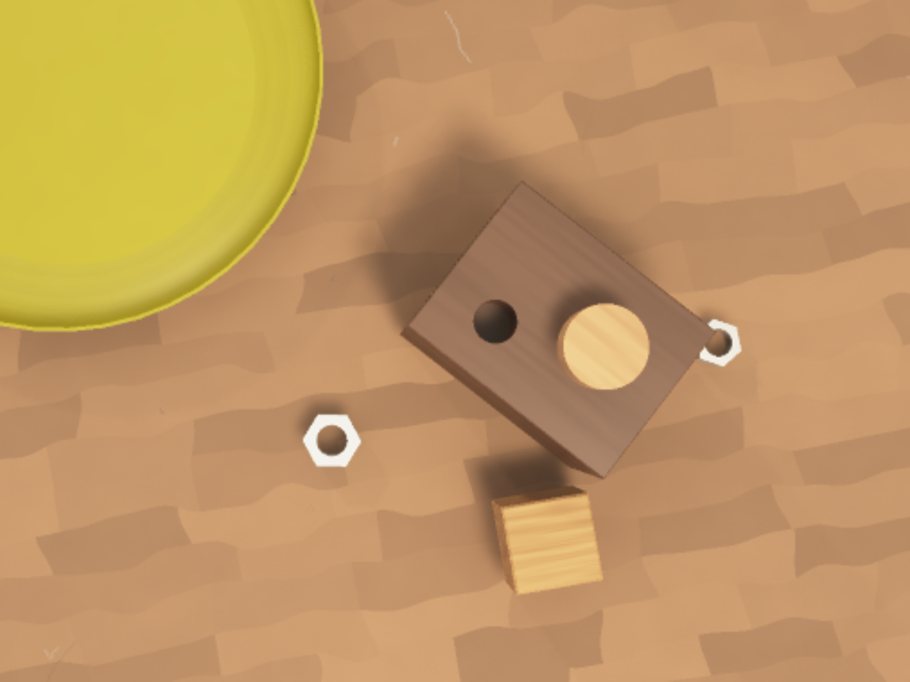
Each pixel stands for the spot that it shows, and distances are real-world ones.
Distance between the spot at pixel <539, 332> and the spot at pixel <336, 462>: 10 cm
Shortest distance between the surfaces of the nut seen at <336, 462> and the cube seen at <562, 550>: 6 cm
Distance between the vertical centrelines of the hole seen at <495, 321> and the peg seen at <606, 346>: 4 cm
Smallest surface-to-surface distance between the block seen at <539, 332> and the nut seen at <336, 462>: 4 cm
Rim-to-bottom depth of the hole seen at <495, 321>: 2 cm
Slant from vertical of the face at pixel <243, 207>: 67 degrees
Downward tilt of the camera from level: 85 degrees
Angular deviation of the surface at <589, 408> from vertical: 90 degrees
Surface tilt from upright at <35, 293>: 67 degrees
